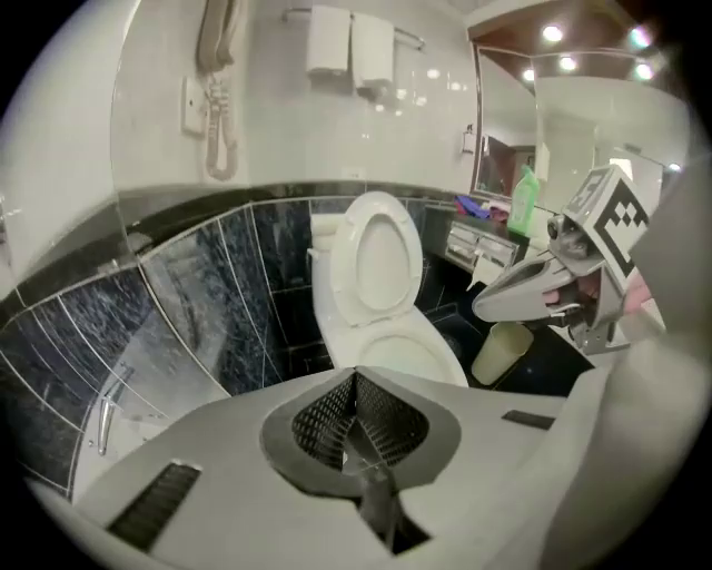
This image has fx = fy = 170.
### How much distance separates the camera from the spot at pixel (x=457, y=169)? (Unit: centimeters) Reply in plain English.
Measured from the camera, the spot at pixel (x=457, y=169) is 73.9 cm away.

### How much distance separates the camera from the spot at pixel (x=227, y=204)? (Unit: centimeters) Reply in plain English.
Measured from the camera, the spot at pixel (x=227, y=204) is 32.0 cm away.

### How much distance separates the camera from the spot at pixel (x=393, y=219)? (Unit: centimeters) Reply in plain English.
Measured from the camera, the spot at pixel (x=393, y=219) is 52.3 cm away.

